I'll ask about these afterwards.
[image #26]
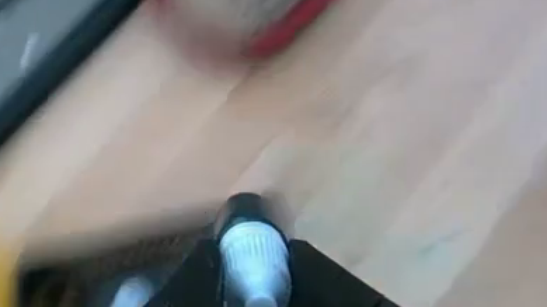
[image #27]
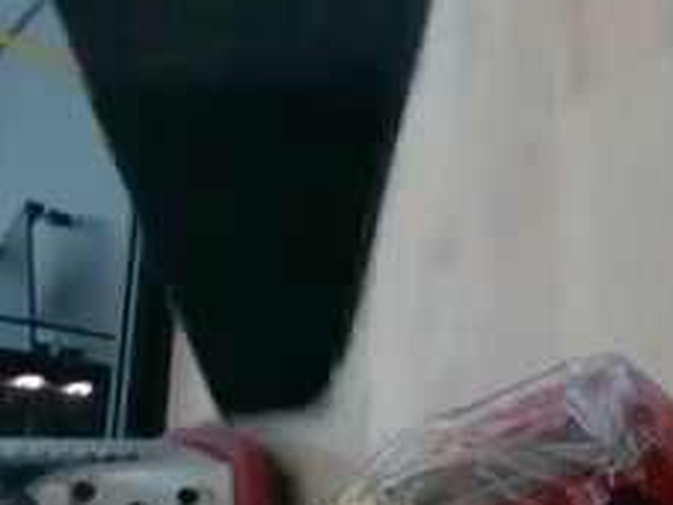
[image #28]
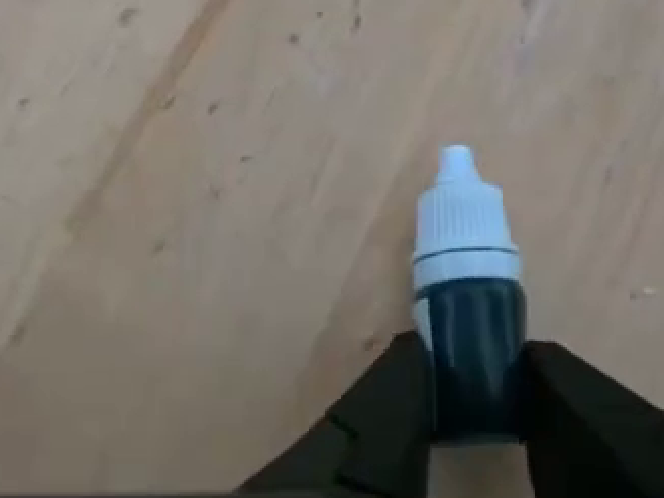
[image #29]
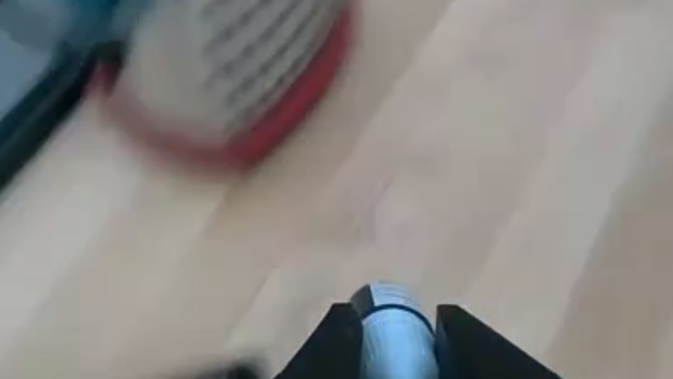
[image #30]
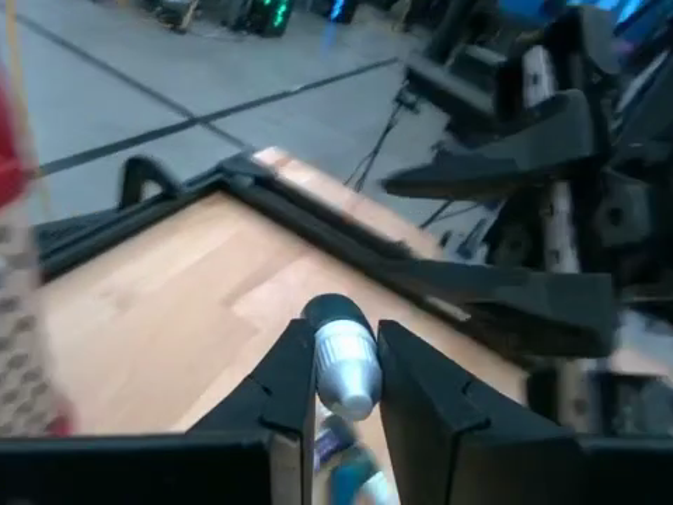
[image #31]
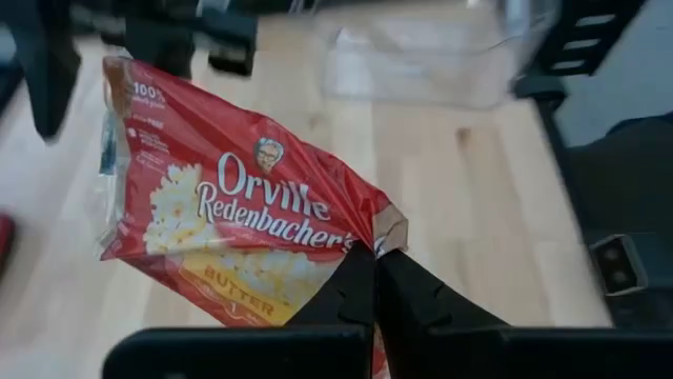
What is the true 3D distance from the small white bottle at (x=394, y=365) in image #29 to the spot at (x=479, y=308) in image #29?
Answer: 208mm or so.
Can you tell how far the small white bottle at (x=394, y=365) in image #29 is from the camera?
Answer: Approximately 96mm.
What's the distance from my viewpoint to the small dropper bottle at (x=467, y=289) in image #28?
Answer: The small dropper bottle at (x=467, y=289) in image #28 sits about 95mm away.
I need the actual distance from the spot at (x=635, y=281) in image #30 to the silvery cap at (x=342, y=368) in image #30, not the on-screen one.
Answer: Straight line: 147mm.
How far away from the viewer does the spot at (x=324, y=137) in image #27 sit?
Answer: Maybe 98mm.
